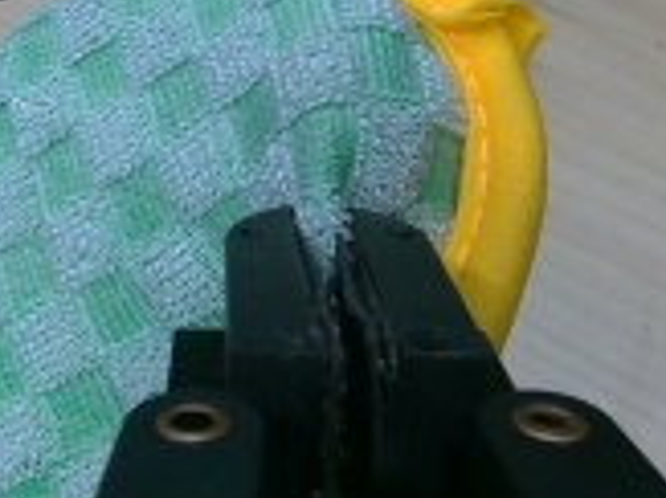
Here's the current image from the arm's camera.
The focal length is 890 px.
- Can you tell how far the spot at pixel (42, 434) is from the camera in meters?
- Around 0.127 m.
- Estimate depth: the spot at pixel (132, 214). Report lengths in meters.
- Around 0.134 m.
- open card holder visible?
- No.
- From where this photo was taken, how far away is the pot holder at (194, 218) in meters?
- Around 0.127 m.
